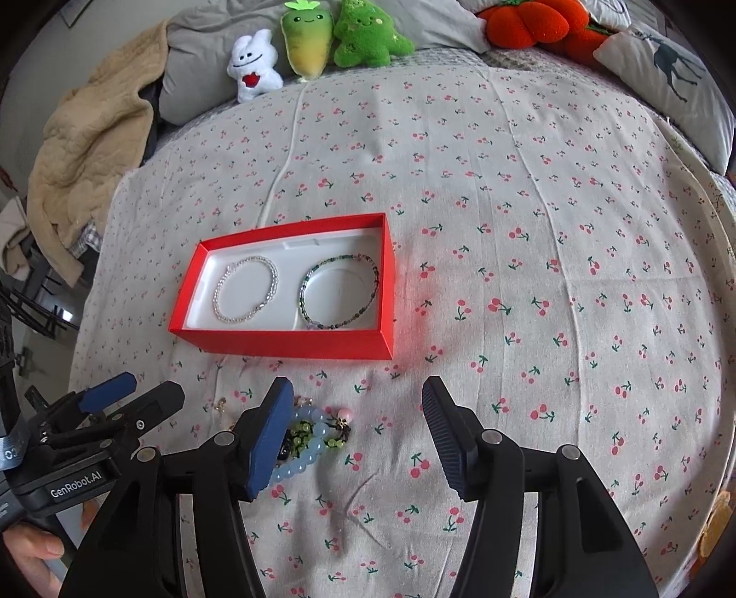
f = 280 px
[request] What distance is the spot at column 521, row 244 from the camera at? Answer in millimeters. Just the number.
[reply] 214
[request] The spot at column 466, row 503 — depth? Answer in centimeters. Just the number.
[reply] 14
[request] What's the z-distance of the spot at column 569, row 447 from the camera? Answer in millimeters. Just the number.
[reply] 62
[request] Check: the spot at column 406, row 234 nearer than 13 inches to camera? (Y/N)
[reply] Y.
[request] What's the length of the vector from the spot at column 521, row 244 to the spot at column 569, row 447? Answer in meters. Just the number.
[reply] 0.20
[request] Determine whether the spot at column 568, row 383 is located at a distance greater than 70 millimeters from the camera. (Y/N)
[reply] Y.
